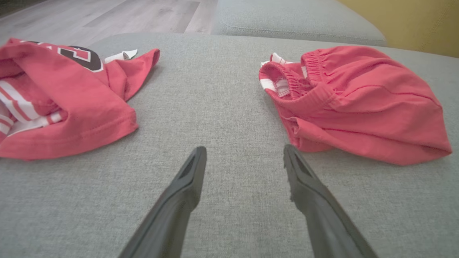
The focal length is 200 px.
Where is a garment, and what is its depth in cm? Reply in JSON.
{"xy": [358, 106], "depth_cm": 15.9}
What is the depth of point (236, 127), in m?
0.19
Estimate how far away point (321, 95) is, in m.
0.15
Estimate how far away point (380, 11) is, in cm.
68.6
